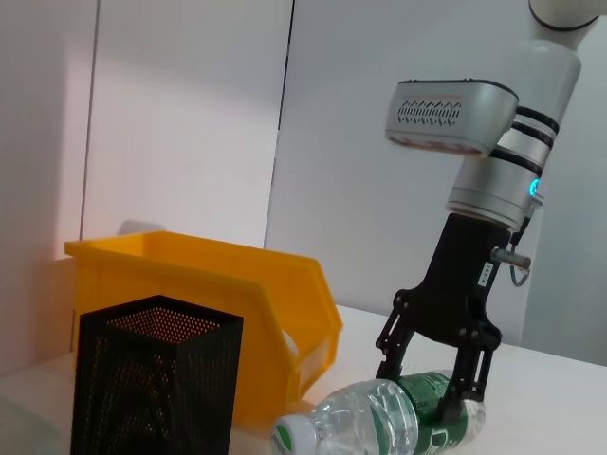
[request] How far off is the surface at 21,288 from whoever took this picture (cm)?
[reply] 51.3 centimetres
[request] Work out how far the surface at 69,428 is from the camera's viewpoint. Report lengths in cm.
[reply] 43.2 centimetres
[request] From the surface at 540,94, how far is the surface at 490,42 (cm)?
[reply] 41.3 centimetres
